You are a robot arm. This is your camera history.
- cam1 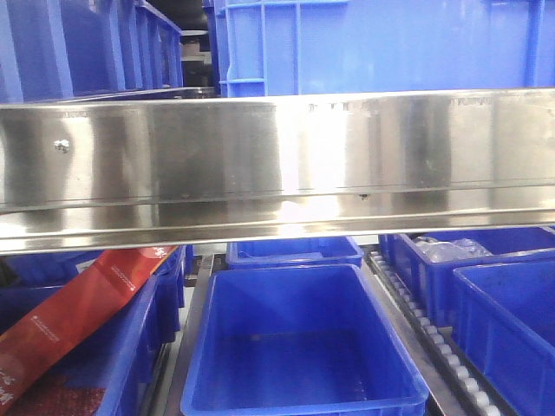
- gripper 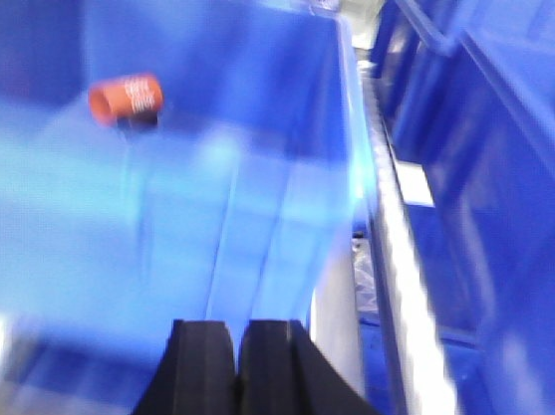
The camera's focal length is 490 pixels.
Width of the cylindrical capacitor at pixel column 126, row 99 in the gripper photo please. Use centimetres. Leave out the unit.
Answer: 5.2
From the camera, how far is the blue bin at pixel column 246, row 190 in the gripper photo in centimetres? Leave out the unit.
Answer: 24.6
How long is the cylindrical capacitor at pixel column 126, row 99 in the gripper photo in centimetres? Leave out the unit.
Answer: 8.8
